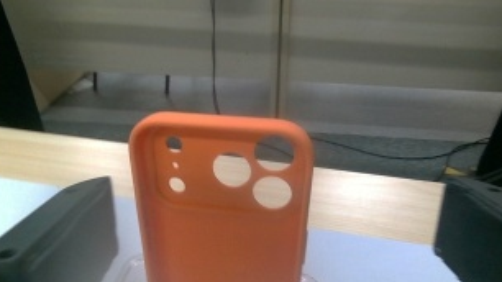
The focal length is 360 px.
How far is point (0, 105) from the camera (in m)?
1.30
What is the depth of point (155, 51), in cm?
138.5
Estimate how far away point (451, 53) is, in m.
1.21
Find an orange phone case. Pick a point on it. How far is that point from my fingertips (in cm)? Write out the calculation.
Where the fingertips would meet: at (271, 195), depth ~ 11.2 cm
Orange phone case: at (225, 243), depth ~ 16.5 cm
Forward = object depth - fingertip depth = 16.5 - 11.2 = 5.3 cm
Right of the fingertips ~ -1.7 cm
Down from the fingertips ~ 2.6 cm
Straight-line distance = sqrt(forward**2 + right**2 + down**2) = sqrt(5.3**2 + (-1.7)**2 + 2.6**2) = 6.1 cm
